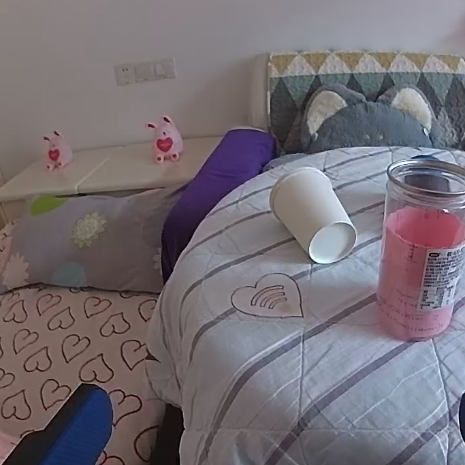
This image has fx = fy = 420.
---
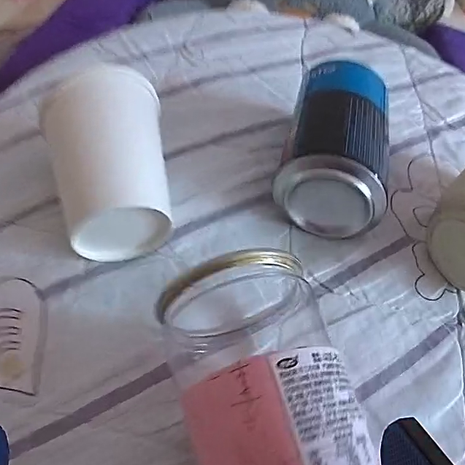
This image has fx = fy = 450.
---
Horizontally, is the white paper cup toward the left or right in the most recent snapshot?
Left
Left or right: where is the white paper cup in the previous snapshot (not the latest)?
Right
